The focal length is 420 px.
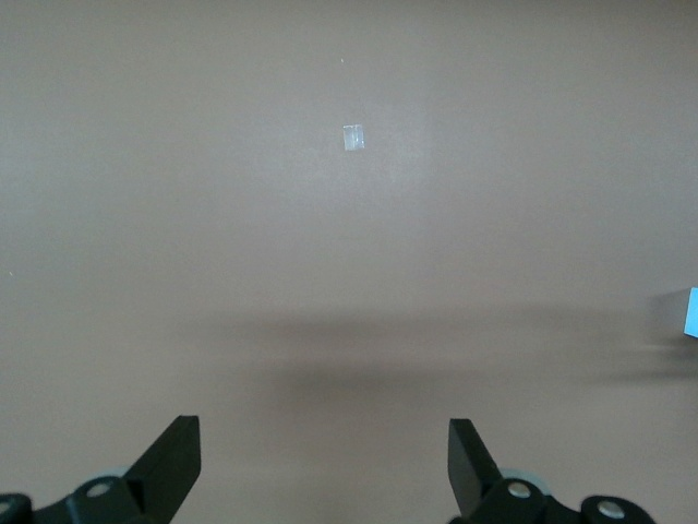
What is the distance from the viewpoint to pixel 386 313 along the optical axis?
1.800ft

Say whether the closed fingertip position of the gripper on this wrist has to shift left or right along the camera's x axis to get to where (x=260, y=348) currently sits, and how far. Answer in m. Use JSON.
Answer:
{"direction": "left", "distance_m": 0.111}

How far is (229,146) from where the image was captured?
52.2 cm

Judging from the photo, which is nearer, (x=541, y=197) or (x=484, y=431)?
(x=541, y=197)

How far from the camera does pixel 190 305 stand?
1.801 feet

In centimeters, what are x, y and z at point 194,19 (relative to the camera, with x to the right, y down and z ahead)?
(-19.0, -29.7, 50.3)

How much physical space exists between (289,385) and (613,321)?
43.4 centimetres

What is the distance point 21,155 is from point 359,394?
52.7 centimetres

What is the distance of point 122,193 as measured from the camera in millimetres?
531

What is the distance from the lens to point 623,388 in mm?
559

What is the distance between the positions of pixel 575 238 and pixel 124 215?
0.573 meters

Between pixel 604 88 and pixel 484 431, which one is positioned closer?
pixel 604 88

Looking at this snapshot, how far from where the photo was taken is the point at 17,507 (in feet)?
0.317

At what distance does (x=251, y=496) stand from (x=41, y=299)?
0.385 m

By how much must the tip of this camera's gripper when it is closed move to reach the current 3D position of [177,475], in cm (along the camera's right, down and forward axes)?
(-4.5, 0.3, -3.3)

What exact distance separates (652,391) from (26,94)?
0.888 meters

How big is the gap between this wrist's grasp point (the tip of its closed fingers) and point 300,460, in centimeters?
46.2

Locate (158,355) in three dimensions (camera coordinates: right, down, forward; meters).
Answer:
(-0.257, 0.117, 0.558)

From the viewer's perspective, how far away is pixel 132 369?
1.839 feet

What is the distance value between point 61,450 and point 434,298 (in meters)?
0.549

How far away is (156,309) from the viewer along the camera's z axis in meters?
0.550

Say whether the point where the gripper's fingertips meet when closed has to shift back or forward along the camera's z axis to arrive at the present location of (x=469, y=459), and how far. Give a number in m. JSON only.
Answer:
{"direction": "back", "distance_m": 0.042}

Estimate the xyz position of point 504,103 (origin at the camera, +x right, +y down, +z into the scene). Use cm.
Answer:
(18.6, -20.0, 51.3)

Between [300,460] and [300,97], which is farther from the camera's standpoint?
[300,460]

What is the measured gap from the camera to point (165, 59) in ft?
1.671
